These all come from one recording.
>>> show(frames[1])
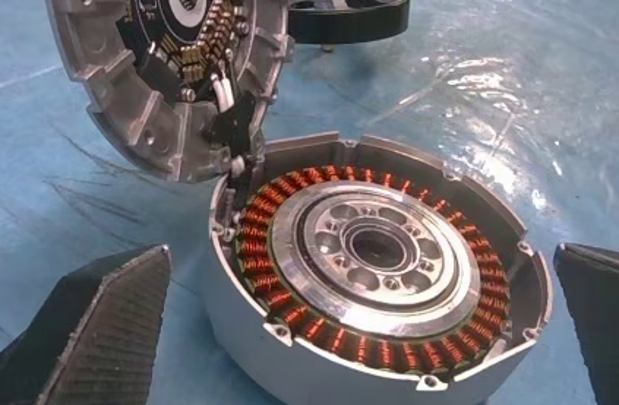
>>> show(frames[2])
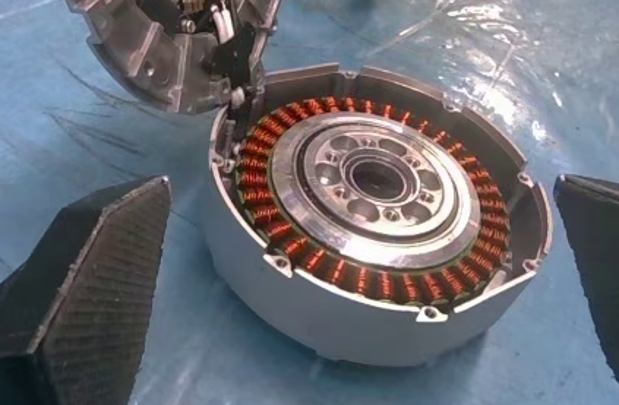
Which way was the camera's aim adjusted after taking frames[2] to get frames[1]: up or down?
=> up
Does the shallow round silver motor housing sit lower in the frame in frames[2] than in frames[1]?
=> no
